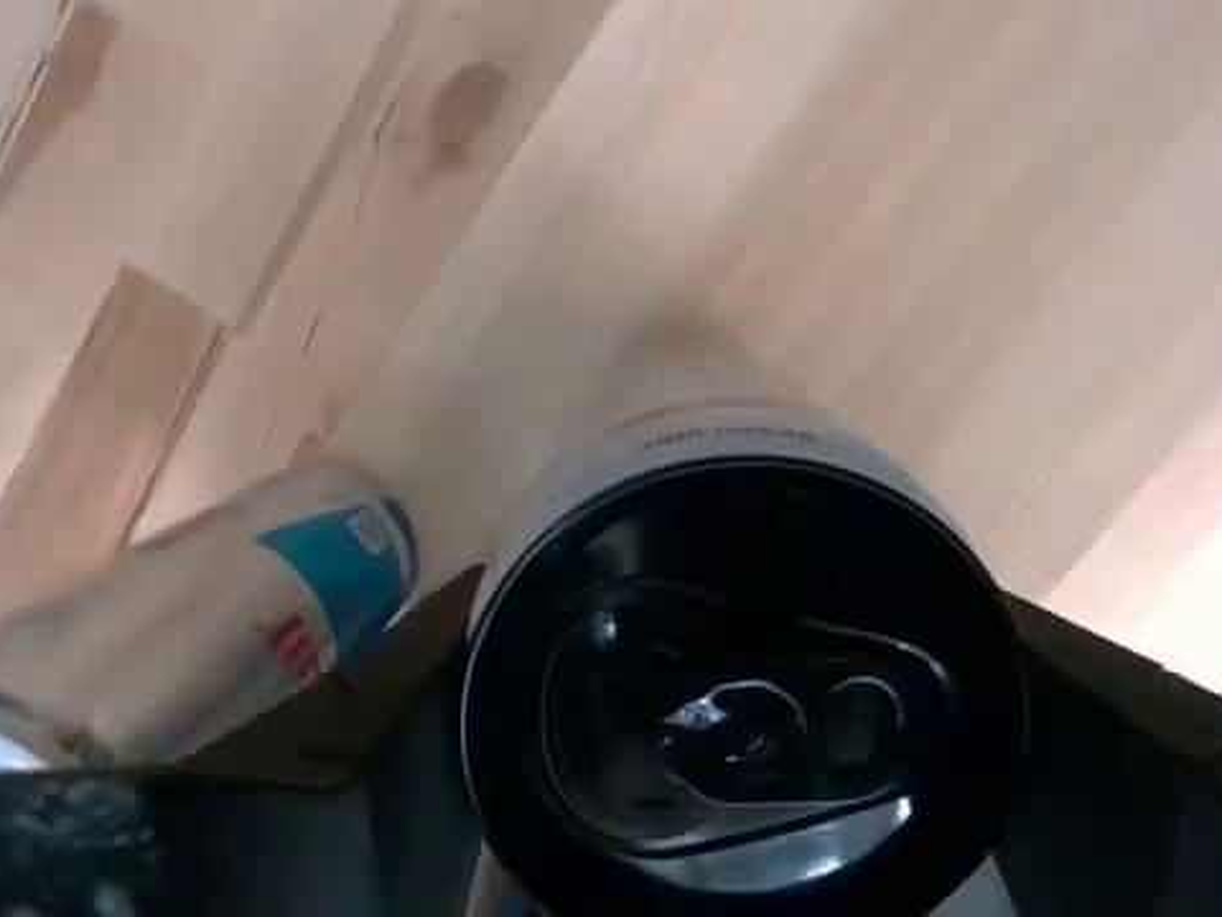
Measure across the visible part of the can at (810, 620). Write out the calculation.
Actual size: about 5.2 cm
Opposite edges: (472, 620), (1009, 620)
Size in the image = 1009 - 472 = 537 px
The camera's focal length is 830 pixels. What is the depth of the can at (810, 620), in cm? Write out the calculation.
Distance from the camera = focal length * actual size / size in the image = 830 * 5.2 / 537 = 8.0 cm
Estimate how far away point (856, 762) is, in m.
0.08
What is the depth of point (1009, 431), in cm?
23.1
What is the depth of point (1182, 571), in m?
0.29
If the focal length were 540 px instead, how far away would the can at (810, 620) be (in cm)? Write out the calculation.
Distance from the camera = focal length * actual size / size in the image = 540 * 5.2 / 537 = 5.2 cm
